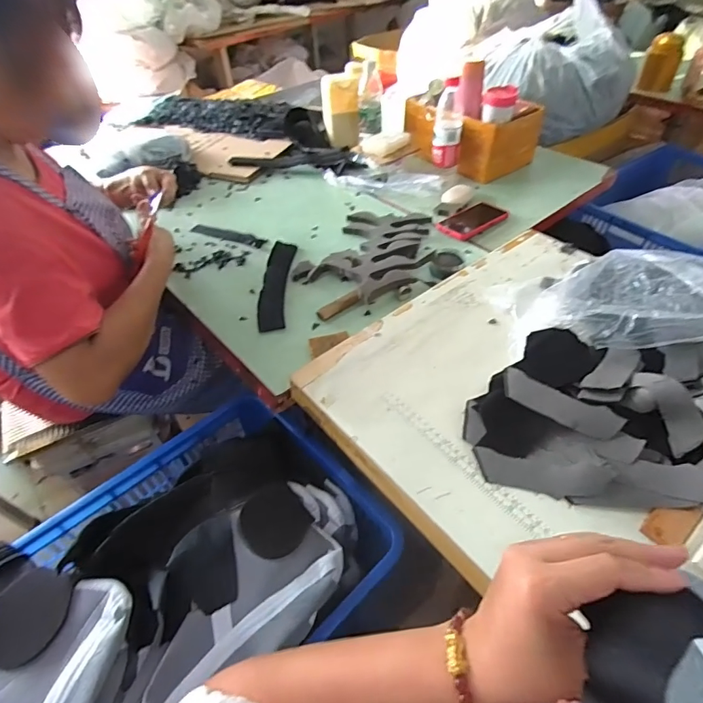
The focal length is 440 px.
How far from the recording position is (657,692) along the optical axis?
0.203 m

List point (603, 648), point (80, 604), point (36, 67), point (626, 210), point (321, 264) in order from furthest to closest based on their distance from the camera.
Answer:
point (626, 210), point (321, 264), point (36, 67), point (80, 604), point (603, 648)

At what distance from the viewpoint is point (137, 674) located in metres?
0.517

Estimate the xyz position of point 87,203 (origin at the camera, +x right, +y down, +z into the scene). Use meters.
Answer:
(-0.456, -0.255, 0.760)

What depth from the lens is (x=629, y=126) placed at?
1.662 metres

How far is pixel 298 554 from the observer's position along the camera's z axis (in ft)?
1.963

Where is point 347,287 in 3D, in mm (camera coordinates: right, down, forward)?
(-8, -119, 819)

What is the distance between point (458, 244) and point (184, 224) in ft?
2.048

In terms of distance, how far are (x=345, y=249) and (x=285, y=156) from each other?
485 mm

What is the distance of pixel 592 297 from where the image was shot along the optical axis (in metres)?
0.599

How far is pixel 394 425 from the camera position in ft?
1.763

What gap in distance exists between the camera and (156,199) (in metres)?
0.809

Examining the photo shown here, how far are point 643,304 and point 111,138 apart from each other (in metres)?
1.416

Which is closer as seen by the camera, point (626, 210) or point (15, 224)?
point (15, 224)

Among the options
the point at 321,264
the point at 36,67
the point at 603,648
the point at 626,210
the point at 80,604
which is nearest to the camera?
the point at 603,648

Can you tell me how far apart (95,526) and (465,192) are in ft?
3.178

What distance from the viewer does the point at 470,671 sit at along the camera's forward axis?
271 millimetres

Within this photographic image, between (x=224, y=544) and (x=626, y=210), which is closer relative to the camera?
(x=224, y=544)

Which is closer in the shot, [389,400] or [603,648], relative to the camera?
[603,648]

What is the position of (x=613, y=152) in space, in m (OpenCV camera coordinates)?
(1.013, -0.771, 1.704)

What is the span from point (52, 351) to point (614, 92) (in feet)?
5.190

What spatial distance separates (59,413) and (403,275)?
68.9 cm

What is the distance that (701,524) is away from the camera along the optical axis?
42.6 cm
